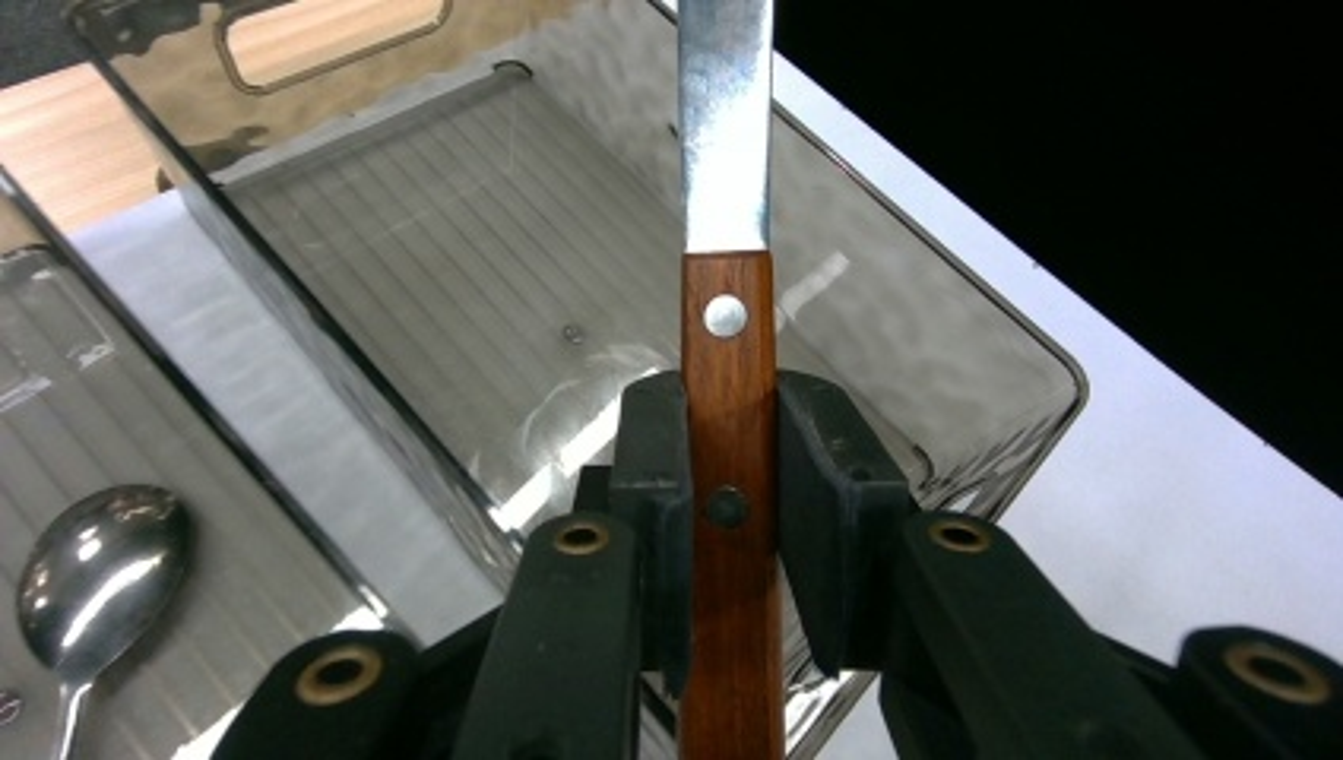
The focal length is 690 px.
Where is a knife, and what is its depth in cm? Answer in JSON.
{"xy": [726, 311], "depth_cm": 8.8}
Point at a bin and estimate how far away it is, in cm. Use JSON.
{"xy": [476, 239], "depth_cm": 26.6}
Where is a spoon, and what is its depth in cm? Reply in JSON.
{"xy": [99, 577], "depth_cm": 18.2}
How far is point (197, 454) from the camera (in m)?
0.208
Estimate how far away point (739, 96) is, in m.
0.091
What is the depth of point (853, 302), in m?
0.248
